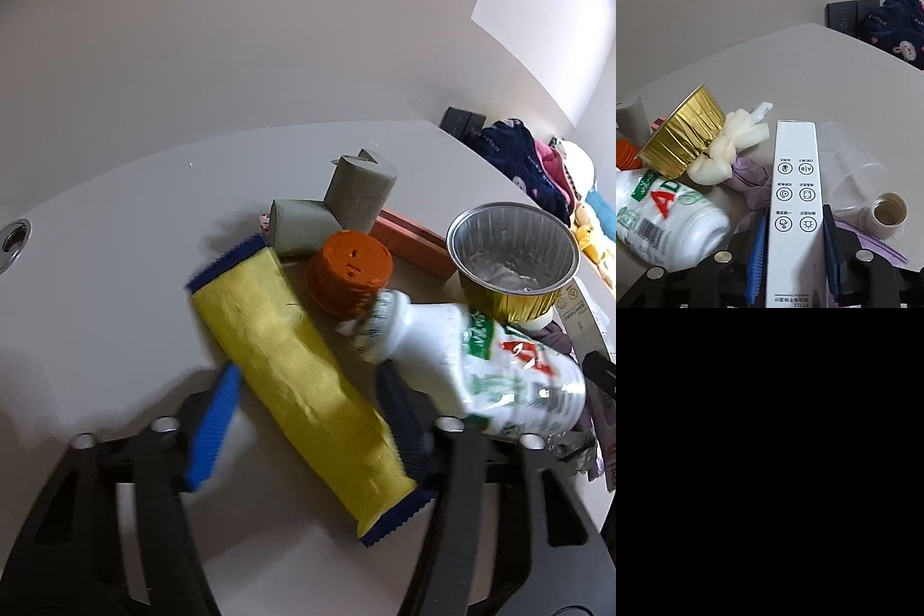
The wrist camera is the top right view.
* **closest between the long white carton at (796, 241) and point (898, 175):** the long white carton at (796, 241)
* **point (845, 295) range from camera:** 62 mm
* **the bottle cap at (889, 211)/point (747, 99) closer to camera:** the bottle cap at (889, 211)
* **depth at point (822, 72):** 275 mm
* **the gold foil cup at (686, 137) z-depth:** 142 mm
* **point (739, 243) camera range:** 91 mm
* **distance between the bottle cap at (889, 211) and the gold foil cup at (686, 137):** 138 mm
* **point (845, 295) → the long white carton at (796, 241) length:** 39 mm
